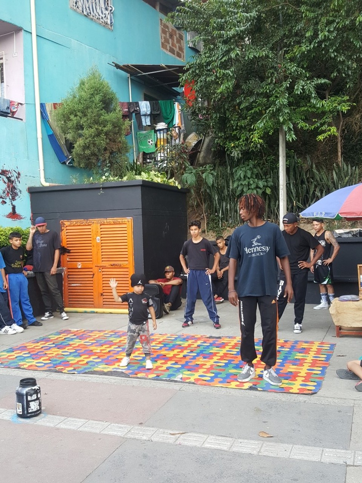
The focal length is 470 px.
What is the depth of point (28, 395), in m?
4.309
